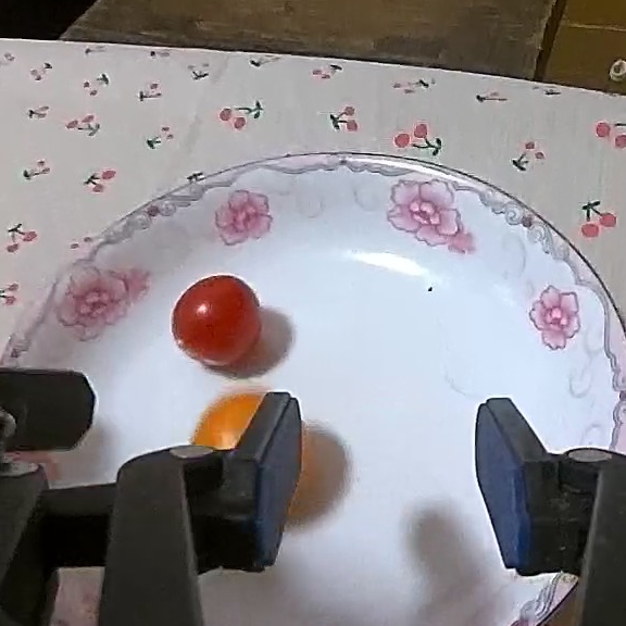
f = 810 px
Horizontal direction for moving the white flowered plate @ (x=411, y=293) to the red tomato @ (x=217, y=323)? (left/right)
left
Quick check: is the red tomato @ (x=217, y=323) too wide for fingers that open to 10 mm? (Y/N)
Y
